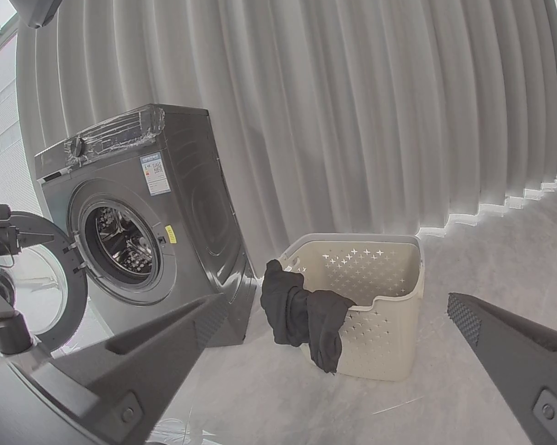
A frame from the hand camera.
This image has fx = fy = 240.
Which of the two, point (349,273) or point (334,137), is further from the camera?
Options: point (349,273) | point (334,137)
point (334,137)
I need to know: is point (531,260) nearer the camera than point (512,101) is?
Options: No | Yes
Yes
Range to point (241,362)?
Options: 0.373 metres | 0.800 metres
0.800 metres
